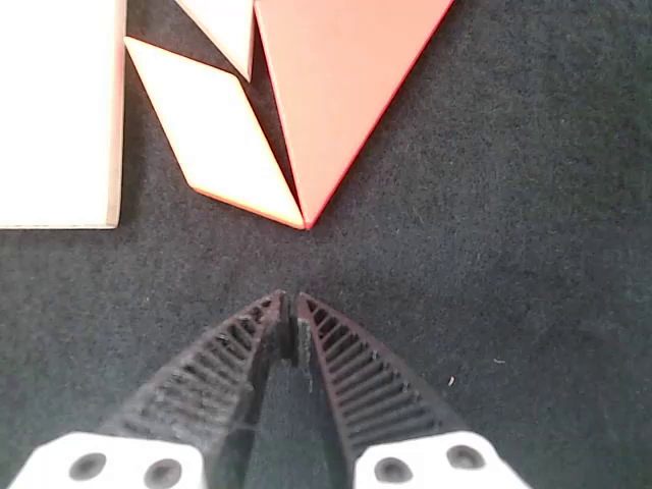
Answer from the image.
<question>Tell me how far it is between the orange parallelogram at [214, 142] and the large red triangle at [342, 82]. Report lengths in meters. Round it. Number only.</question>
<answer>0.04</answer>
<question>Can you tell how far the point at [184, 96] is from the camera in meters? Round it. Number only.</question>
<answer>0.13</answer>
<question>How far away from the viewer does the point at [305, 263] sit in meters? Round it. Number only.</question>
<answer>0.14</answer>
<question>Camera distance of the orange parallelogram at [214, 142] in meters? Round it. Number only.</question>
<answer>0.13</answer>
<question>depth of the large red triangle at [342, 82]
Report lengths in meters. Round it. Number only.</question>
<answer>0.13</answer>
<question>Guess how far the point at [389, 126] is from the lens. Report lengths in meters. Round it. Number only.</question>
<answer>0.15</answer>
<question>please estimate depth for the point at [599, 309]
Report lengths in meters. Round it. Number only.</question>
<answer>0.15</answer>
